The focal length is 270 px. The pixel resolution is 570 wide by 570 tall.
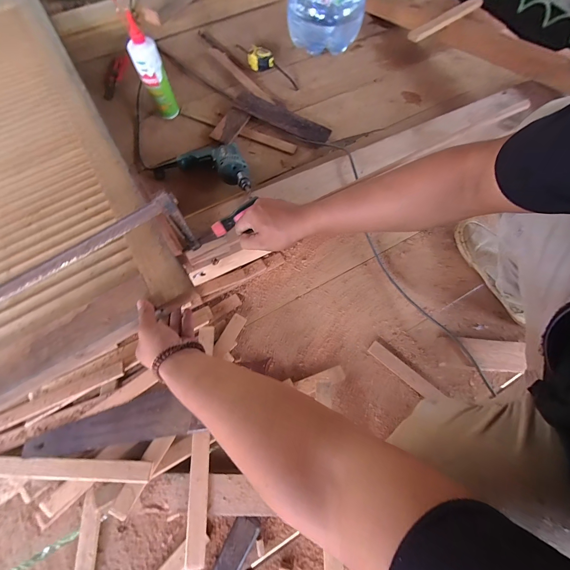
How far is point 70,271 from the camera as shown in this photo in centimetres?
46.0

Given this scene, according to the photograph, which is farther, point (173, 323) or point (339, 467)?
point (173, 323)

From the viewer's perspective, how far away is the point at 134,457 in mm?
487

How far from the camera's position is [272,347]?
607mm

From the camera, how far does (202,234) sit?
572 mm

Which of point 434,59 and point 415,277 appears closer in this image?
point 415,277

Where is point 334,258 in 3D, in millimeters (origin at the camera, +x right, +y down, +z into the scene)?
(124, -65, 685)

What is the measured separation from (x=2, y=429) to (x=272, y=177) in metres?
0.82

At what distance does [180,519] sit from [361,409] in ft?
1.29

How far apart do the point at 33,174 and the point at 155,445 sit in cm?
59.5

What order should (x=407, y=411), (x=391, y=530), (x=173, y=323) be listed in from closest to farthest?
(x=391, y=530) → (x=173, y=323) → (x=407, y=411)

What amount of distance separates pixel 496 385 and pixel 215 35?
1.36 meters

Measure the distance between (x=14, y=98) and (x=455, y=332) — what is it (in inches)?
47.42

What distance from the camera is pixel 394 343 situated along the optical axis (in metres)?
0.61

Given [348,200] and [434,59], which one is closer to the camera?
[348,200]

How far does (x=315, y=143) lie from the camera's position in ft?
2.56

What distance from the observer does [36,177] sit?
55.6 cm

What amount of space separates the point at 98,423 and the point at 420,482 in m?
0.57

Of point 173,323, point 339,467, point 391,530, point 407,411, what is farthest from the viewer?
point 407,411

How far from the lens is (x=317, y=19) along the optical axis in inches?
33.94

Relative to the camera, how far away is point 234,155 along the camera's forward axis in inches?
27.10

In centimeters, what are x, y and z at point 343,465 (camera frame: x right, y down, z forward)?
(4.3, 13.4, 20.4)

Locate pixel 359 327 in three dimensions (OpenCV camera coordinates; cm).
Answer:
(17.1, 9.7, 62.8)
